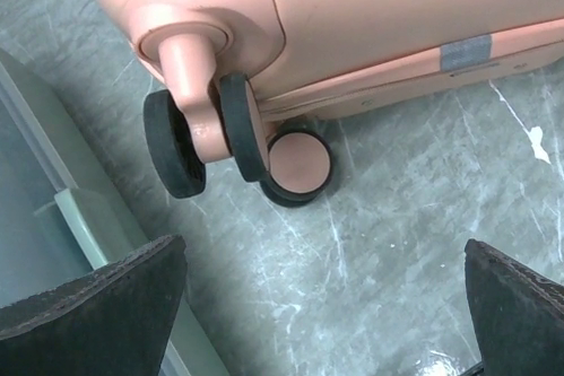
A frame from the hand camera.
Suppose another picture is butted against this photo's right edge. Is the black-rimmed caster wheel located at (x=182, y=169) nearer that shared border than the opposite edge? no
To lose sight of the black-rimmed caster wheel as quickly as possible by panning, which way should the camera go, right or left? right
